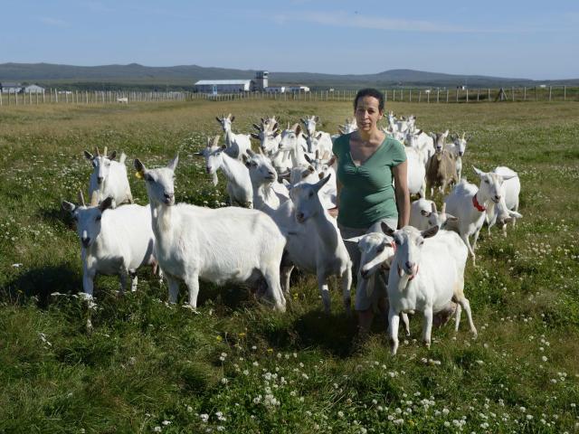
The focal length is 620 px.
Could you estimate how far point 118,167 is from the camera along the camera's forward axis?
40.3 ft

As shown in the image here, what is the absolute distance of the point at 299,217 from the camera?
6980 millimetres

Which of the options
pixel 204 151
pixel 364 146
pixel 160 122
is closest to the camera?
pixel 364 146

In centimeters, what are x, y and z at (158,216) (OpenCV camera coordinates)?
(-147, -1, 696)

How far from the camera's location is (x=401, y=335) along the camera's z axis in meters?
6.79

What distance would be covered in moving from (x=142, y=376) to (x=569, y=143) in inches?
998

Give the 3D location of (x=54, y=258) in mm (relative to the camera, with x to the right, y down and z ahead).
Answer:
(-3282, 576, 8672)

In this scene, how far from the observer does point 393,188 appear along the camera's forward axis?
21.1 ft

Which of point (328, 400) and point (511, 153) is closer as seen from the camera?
point (328, 400)

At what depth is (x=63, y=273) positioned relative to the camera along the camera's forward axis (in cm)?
821

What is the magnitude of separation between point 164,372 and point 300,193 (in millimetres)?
2584

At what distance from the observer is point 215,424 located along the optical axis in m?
5.00

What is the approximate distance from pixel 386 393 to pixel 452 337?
151cm

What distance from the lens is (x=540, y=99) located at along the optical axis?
68688mm

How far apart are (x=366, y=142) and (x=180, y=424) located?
3147mm

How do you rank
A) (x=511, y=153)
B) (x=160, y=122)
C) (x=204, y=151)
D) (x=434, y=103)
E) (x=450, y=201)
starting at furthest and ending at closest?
(x=434, y=103)
(x=160, y=122)
(x=511, y=153)
(x=204, y=151)
(x=450, y=201)

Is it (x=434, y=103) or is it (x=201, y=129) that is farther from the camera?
(x=434, y=103)

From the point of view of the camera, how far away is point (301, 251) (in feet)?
25.8

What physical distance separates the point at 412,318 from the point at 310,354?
5.37 ft

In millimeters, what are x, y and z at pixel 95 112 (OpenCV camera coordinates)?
(-15790, -8502, 50469)

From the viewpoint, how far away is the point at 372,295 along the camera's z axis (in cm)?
679

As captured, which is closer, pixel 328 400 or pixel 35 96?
pixel 328 400

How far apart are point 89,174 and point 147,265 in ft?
20.7
